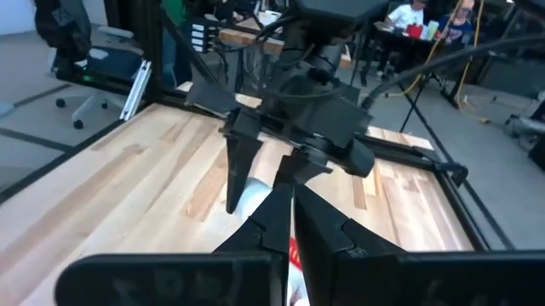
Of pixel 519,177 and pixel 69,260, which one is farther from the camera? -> pixel 519,177
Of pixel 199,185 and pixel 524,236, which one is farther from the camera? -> pixel 524,236
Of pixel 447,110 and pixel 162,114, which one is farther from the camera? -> pixel 447,110
